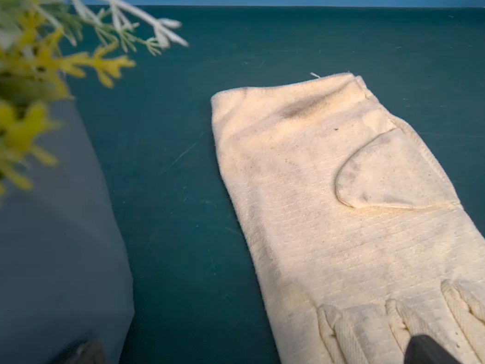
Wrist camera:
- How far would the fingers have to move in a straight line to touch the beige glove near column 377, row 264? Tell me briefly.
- About 10.9 centimeters.
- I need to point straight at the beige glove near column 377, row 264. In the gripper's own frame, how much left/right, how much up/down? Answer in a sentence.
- Move the gripper 6.9 centimeters to the right and 4.9 centimeters down.
